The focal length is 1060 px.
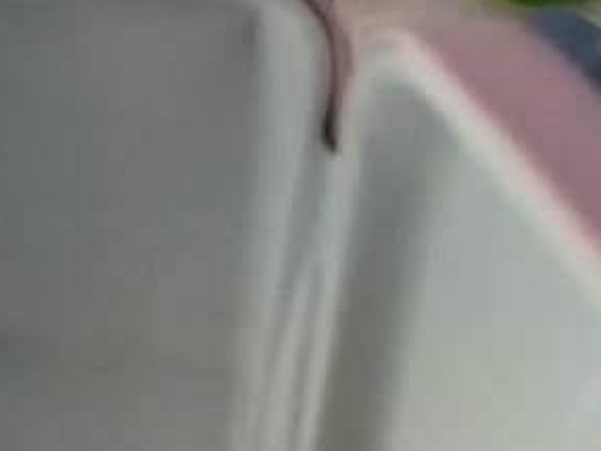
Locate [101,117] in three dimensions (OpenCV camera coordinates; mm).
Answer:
(-22, -12, 119)

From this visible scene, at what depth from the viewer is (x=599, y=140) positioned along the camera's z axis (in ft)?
0.292

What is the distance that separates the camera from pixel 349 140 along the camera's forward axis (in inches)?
4.57

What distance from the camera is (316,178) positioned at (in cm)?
12.7

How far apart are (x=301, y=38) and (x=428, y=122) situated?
0.064ft

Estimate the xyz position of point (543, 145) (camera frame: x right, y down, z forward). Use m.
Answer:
(0.021, -0.007, 0.089)

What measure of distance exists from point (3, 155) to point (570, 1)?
0.536 meters

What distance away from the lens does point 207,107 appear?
0.398 ft

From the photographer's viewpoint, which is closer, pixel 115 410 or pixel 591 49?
pixel 115 410

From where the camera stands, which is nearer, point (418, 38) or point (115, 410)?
point (418, 38)

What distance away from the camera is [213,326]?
146 millimetres

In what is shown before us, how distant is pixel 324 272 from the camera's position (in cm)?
13.3

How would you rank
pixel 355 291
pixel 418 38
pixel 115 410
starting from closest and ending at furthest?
pixel 418 38
pixel 355 291
pixel 115 410

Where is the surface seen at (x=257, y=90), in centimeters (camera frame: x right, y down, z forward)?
(-0.5, -1.5, 12.1)

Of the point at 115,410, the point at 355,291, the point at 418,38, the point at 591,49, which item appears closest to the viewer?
the point at 418,38

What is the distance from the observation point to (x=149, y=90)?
117mm

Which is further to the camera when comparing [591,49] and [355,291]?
[591,49]

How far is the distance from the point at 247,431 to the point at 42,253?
44 mm

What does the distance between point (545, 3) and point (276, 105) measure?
1.722ft

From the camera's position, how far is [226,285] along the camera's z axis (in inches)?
5.56

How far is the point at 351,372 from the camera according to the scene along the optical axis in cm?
13.8

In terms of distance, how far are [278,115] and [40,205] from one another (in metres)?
0.030
